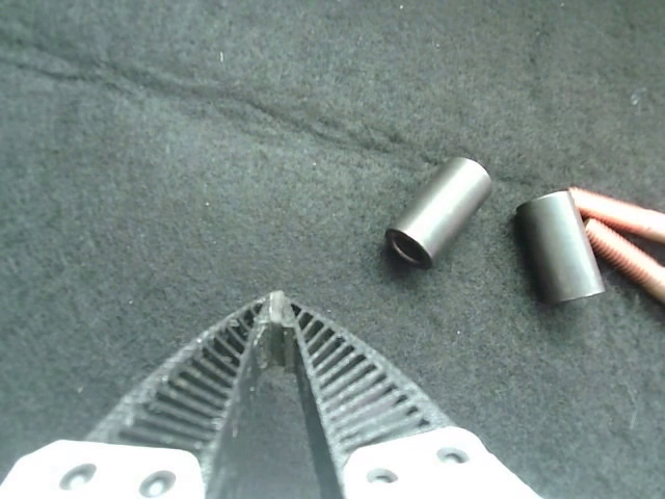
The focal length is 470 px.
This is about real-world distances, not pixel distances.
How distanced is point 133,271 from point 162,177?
30 mm

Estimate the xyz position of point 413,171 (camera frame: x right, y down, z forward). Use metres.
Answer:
(0.026, -0.027, 0.154)

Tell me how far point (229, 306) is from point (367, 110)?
0.08 metres

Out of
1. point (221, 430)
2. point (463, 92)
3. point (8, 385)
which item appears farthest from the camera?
point (463, 92)

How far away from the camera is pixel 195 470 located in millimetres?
71

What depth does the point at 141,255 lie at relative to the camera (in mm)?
136

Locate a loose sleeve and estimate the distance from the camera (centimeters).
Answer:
(440,210), 13.3 centimeters

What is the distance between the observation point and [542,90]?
0.17 meters

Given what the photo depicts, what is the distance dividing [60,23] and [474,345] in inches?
6.68

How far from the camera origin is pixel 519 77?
0.557 ft

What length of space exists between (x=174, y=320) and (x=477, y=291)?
90mm

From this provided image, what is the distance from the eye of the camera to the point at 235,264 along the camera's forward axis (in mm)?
138

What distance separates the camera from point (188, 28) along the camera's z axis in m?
0.16

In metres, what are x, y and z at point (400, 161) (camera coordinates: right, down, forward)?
(0.022, -0.030, 0.154)

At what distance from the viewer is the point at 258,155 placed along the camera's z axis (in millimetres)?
150

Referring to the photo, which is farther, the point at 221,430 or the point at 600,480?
the point at 600,480

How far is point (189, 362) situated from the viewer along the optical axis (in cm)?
9.7
